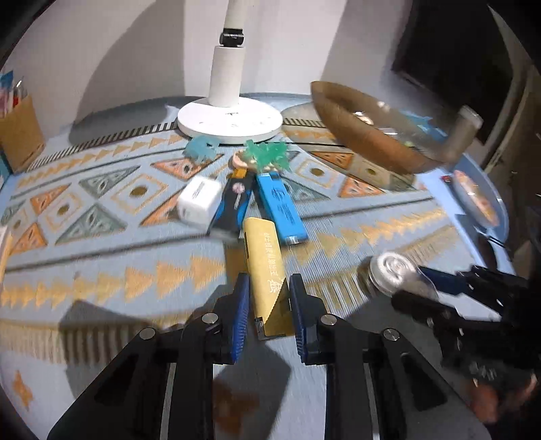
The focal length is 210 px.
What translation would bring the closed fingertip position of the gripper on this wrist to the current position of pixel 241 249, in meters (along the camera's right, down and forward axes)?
(-0.020, -0.017, 0.027)

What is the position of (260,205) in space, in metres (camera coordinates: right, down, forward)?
(-0.007, -0.018, 0.188)

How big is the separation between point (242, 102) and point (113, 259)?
301 mm

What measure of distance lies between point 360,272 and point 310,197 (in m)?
0.090

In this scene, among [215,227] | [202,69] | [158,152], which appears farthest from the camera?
[202,69]

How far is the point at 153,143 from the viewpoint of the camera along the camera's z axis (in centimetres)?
22.3

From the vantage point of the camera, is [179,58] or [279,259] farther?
[179,58]

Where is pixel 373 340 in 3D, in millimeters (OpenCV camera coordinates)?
(42, 46, 66)

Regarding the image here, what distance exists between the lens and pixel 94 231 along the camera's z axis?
13.7cm

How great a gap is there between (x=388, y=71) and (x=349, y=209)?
447mm

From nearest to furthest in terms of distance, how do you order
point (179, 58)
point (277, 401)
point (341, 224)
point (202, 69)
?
point (277, 401)
point (341, 224)
point (179, 58)
point (202, 69)

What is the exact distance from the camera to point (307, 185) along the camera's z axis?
0.722ft

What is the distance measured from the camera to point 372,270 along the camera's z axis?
0.515ft

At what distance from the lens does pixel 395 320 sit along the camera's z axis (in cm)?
13.9

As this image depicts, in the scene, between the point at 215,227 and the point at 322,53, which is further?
the point at 322,53

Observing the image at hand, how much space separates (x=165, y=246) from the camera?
14.6cm

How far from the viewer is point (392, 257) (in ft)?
0.511

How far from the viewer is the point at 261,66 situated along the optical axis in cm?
30.4

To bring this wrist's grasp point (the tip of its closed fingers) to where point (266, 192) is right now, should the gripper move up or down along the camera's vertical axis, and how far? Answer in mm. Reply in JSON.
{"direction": "up", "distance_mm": 65}

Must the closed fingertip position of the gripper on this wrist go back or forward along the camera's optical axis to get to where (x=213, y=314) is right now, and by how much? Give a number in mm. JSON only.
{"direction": "back", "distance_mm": 52}

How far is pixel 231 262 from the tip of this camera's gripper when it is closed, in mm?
34

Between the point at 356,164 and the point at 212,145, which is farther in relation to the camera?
the point at 356,164

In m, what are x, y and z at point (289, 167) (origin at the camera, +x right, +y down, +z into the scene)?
(0.024, -0.069, 0.236)

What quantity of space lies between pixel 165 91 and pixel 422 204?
473mm

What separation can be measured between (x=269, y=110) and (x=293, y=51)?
152 millimetres

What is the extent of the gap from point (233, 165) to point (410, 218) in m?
0.229

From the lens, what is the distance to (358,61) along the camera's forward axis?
1.054 ft
